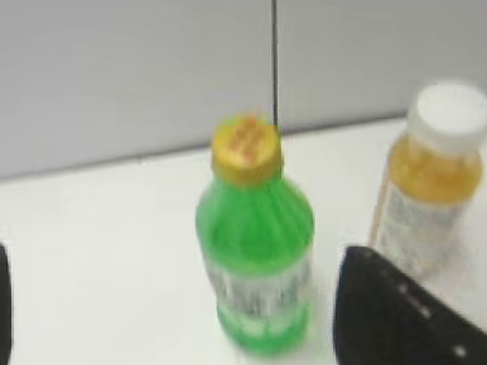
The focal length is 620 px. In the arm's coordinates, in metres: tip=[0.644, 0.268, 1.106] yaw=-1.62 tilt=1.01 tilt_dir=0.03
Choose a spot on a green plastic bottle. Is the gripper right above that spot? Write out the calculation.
Green plastic bottle: at (256, 241)
Where the gripper would land: below the picture
Error right in the picture ≈ 0.026 m
Error up in the picture ≈ 0.095 m
Picture right, in the arm's axes = (cos(yaw), sin(yaw)) = (cos(-1.62), sin(-1.62)) = (-0.049, -0.999)
Picture up, in the arm's axes = (-sin(yaw), cos(yaw)) = (0.999, -0.049)
Move = error right × picture right + error up × picture up = 0.026 × (-0.049, -0.999) + 0.095 × (0.999, -0.049) = (0.094, -0.031) m
Goal = tip + move = (0.644, 0.268) + (0.094, -0.031) = (0.738, 0.237) m
Distance to move = √(0.094² + (-0.031)²) = 0.099 m
Lined up (within 0.02 m)? 0.099 ≥ 0.02, so no
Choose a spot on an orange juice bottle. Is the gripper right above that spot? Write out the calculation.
Orange juice bottle: at (430, 181)
Where the gripper would land: below the picture
Error right in the picture ≈ 0.130 m
Error up in the picture ≈ 0.147 m
Picture right, in the arm's axes = (cos(yaw), sin(yaw)) = (cos(-1.62), sin(-1.62)) = (-0.049, -0.999)
Picture up, in the arm's axes = (-sin(yaw), cos(yaw)) = (0.999, -0.049)
Move = error right × picture right + error up × picture up = 0.130 × (-0.049, -0.999) + 0.147 × (0.999, -0.049) = (0.140, -0.137) m
Goal = tip + move = (0.644, 0.268) + (0.140, -0.137) = (0.784, 0.131) m
Distance to move = √(0.140² + (-0.137)²) = 0.196 m
Lined up (within 0.02 m)? 0.196 ≥ 0.02, so no
